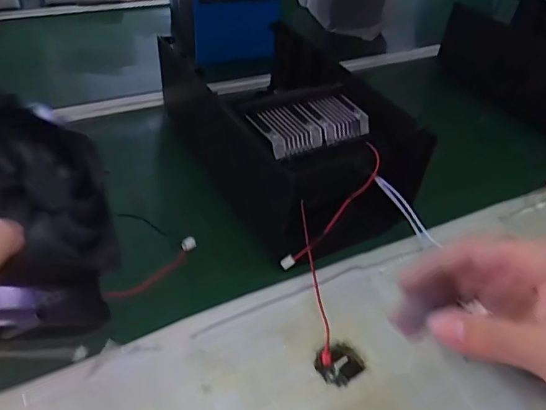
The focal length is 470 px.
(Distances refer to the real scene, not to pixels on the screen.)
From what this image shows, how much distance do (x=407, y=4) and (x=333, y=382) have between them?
174.8cm

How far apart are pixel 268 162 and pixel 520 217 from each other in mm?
372

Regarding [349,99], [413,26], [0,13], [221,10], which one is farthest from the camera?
[413,26]

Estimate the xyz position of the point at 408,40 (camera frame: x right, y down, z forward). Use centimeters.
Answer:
(55.3, -67.0, 192.1)

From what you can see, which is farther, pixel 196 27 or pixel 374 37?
pixel 374 37

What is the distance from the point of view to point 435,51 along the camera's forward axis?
96.5 cm

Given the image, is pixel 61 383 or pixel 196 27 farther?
pixel 196 27

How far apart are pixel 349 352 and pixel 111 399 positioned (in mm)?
210

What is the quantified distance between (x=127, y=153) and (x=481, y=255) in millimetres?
517

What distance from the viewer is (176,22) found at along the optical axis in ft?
3.220

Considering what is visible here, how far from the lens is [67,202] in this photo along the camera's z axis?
351 millimetres

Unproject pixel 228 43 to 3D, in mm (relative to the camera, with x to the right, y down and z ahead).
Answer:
(-83, -298, 868)

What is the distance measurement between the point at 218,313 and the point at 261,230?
0.371 feet

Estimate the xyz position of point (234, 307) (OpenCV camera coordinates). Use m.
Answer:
(-0.039, 0.103, 0.474)

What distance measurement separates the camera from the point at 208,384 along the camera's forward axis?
404 mm

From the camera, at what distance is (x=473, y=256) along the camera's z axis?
251 millimetres

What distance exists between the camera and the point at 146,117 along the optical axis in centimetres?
71.7

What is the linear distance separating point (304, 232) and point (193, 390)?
0.211 meters

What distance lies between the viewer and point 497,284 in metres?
0.268

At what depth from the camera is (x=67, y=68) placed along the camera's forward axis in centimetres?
122.2

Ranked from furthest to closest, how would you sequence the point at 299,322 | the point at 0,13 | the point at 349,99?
the point at 0,13
the point at 349,99
the point at 299,322

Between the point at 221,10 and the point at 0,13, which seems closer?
the point at 221,10

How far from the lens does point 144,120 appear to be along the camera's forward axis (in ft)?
2.327
